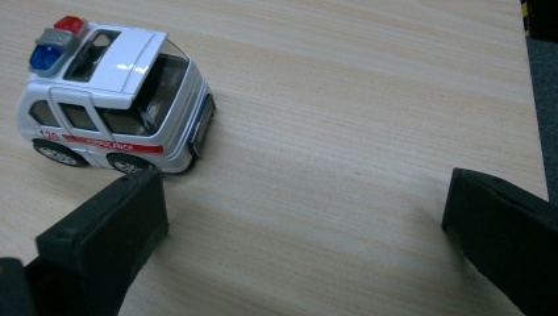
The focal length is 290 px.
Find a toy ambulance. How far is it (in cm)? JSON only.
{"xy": [117, 105], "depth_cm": 7.5}
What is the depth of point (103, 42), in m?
0.083
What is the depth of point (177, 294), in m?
0.087
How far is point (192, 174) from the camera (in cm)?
10.6
